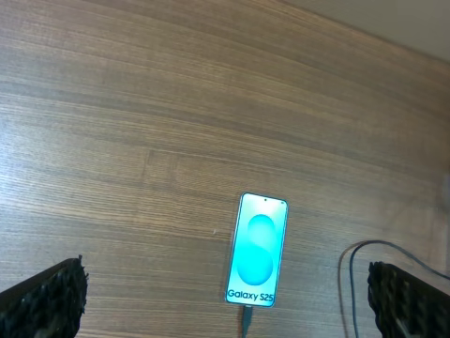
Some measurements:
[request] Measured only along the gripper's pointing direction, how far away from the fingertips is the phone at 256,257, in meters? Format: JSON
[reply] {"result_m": 0.248}
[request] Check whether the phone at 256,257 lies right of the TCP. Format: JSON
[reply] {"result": true}
